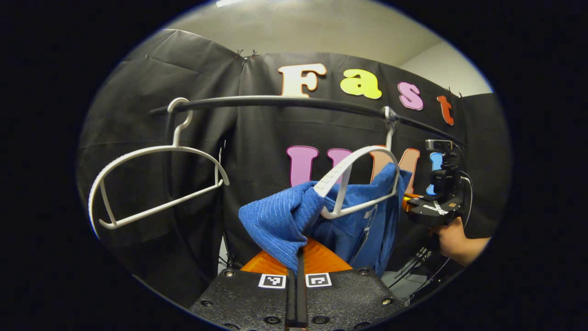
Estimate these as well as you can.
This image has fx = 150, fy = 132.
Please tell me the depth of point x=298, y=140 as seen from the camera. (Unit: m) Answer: 0.683 m.
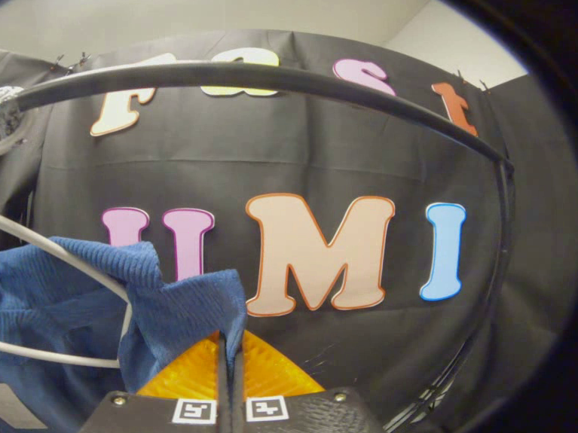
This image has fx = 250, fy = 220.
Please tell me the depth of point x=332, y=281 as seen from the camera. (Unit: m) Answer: 0.523 m.
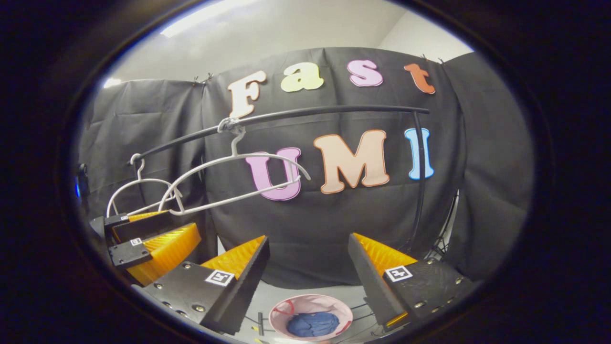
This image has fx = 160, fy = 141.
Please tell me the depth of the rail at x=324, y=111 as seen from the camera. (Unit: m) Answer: 0.298 m.
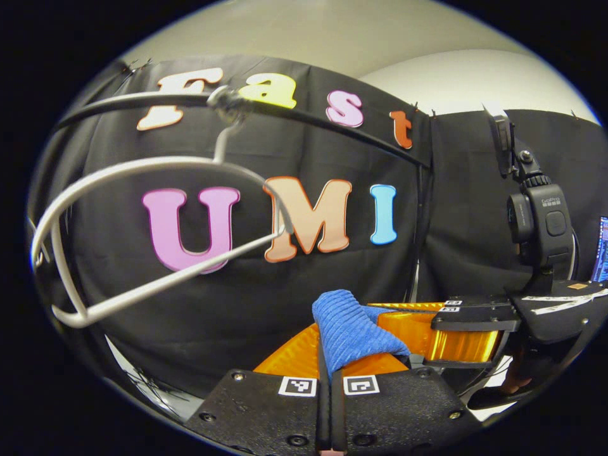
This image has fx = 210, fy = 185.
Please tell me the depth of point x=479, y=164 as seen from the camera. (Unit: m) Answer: 0.704 m.
